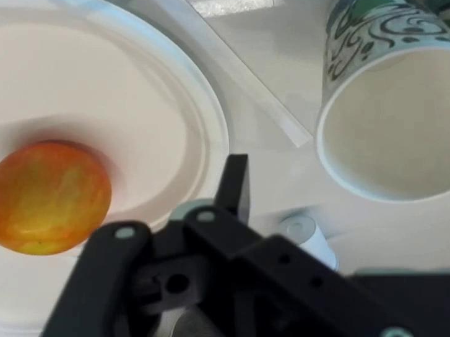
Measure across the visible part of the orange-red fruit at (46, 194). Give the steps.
Physical size ≈ 7.2 cm
Opposite edges: (46, 142), (46, 254)
Size in the image = 254 - 142 = 112 px
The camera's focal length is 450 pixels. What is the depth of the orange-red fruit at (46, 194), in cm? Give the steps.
Distance from the camera = focal length · physical size / size in the image = 450 · 7.2 / 112 = 28.9 cm
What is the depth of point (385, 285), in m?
0.092
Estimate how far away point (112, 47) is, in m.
0.279
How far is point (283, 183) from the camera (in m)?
0.365
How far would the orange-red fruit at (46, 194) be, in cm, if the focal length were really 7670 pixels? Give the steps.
Distance from the camera = focal length · physical size / size in the image = 7670 · 7.2 / 112 = 493.1 cm
